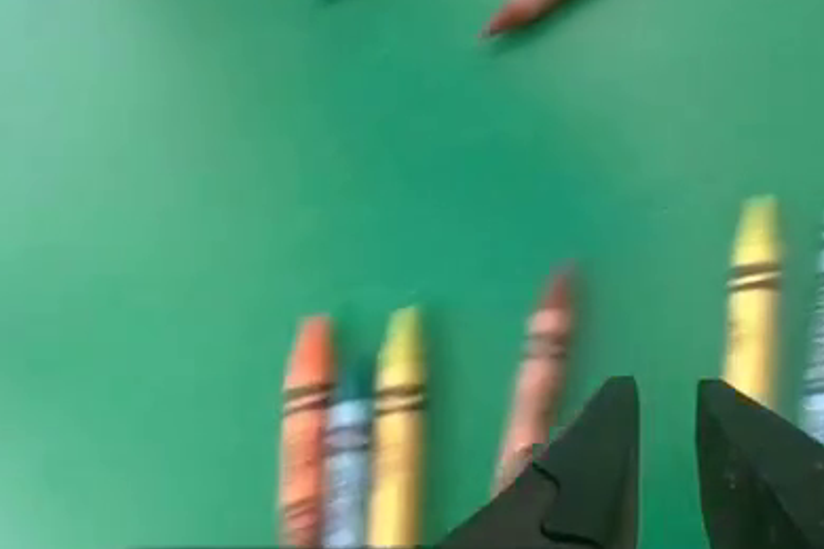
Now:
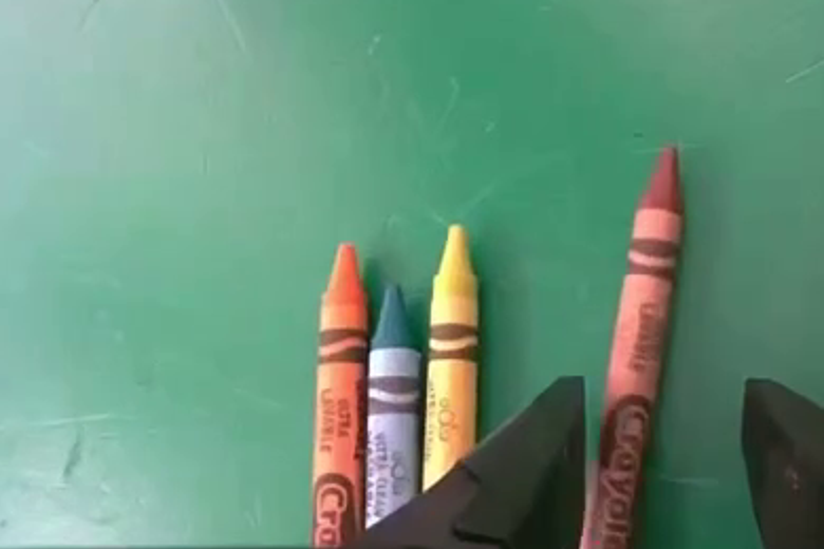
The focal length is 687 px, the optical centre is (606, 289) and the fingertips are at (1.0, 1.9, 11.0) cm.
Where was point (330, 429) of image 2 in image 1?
[299, 465]
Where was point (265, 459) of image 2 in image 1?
[236, 487]
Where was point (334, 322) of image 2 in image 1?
[308, 377]
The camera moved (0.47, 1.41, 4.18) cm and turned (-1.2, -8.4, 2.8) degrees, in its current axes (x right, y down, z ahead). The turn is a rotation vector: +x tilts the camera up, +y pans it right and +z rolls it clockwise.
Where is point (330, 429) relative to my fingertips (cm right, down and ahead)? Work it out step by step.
In image 1: (299, 465)
Lens distortion: small
Without the rotation = (299, 465) rotated by (1.2, 8.4, -2.8) degrees = (422, 453)
Parallax in x = 422 − 330 = 92 px
Pixels from centre = 422 − 606 = -184 px
Depth = (focal length × move right − pixels from centre × move ahead) ÷ parallax = (687 × 0.47 − (-184) × 4.18) ÷ 92 = (322.89 − (-769.12)) ÷ 92 = 1092.01 ÷ 92 = 11.9 cm
Right of the camera = (x − centre x) × depth ÷ focal length = (330 − 606) × 11.9 ÷ 687 = -4.8 cm
Down from the camera = (y − centre y) × depth ÷ focal length = (429 − 289) × 11.9 ÷ 687 = 2.4 cm
From the fingertips = (right, down, depth) − fingertips = (-4.8, 2.4, 11.9) − (1.0, 1.9, 11.0) = (-5.8, 0.5, 0.9) cm
Would the fingertips close on that exact spot? no
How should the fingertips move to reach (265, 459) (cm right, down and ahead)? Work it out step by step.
In image 1: (236, 487)
Lens distortion: small
Without the rotation = (236, 487) rotated by (1.2, 8.4, -2.8) degrees = (368, 474)
Parallax in x = 368 − 265 = 103 px
Pixels from centre = 368 − 606 = -238 px
Depth = (focal length × move right − pixels from centre × move ahead) ÷ parallax = (687 × 0.47 − (-238) × 4.18) ÷ 103 = (322.89 − (-994.84)) ÷ 103 = 1317.73 ÷ 103 = 12.8 cm
Right of the camera = (x − centre x) × depth ÷ focal length = (265 − 606) × 12.8 ÷ 687 = -6.4 cm
Down from the camera = (y − centre y) × depth ÷ focal length = (459 − 289) × 12.8 ÷ 687 = 3.2 cm
From the fingertips = (right, down, depth) − fingertips = (-6.4, 3.2, 12.8) − (1.0, 1.9, 11.0) = (-7.4, 1.3, 1.8) cm
Would the fingertips close on that exact spot? no
